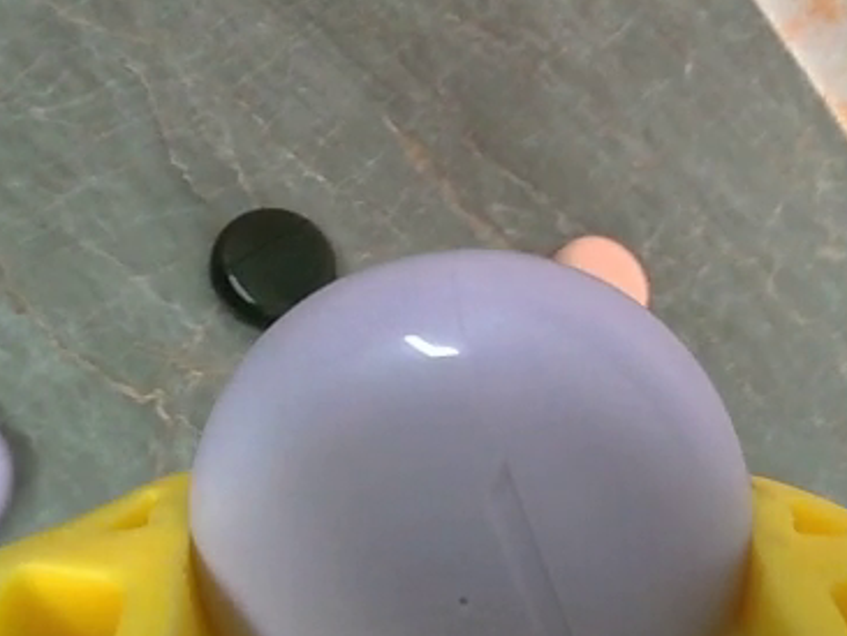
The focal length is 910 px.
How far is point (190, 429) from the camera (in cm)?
32.3
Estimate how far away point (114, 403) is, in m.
0.316
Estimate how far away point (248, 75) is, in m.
0.409
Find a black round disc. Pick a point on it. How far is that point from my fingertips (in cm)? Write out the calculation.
Where the fingertips would meet: pixel (487, 526), depth ~ 9.3 cm
Black round disc: pixel (271, 253), depth ~ 35.0 cm
Ahead = object depth - fingertip depth = 35.0 - 9.3 = 25.7 cm
Right of the fingertips ~ -8.2 cm
Down from the fingertips ~ -0.9 cm
Total distance = sqrt(ahead**2 + right**2 + down**2) = sqrt(25.7**2 + (-8.2)**2 + (-0.9)**2) = 27.0 cm
